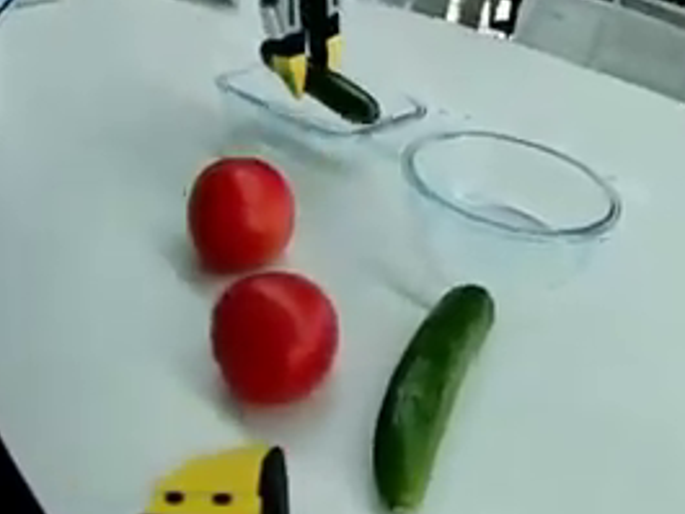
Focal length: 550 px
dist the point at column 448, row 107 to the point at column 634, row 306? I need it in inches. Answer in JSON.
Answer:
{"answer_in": 16.2}
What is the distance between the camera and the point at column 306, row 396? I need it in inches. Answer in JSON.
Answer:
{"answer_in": 11.3}
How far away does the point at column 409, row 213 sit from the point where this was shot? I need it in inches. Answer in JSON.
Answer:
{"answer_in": 17.7}
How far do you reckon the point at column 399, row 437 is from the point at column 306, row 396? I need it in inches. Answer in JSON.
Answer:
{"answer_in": 2.6}
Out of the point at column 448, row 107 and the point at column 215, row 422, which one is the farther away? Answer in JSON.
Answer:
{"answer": "point at column 448, row 107"}
